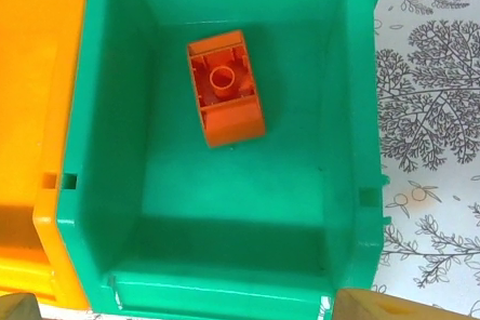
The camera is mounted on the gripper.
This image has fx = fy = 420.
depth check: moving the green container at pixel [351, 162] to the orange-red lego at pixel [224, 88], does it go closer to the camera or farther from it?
farther
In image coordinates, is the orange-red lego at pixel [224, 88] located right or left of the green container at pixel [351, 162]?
left
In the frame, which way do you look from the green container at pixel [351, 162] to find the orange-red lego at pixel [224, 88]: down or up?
up
